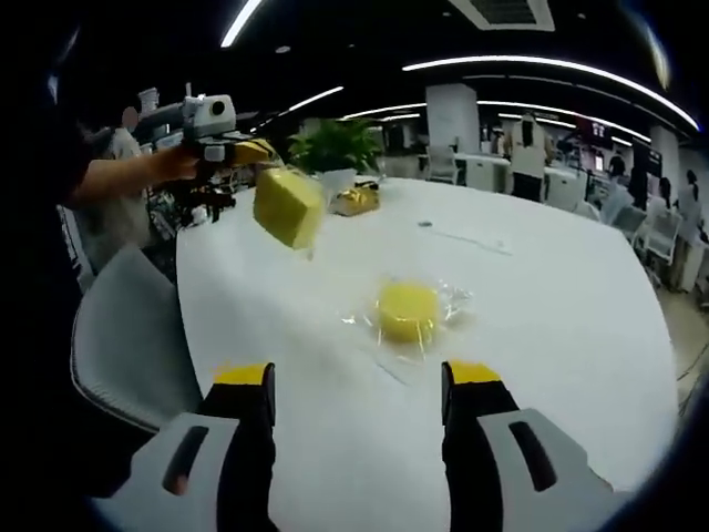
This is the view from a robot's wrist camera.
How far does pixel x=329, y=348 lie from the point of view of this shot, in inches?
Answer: Roughly 10.8 inches.
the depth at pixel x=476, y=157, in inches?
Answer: I'd estimate 100.0 inches.
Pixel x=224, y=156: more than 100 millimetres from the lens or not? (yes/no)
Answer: Yes
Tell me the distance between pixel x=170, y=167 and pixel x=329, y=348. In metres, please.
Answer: 0.362 metres
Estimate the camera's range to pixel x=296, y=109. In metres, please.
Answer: Approximately 4.467 metres.
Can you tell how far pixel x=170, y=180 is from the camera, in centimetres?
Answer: 27.2 centimetres, roughly.
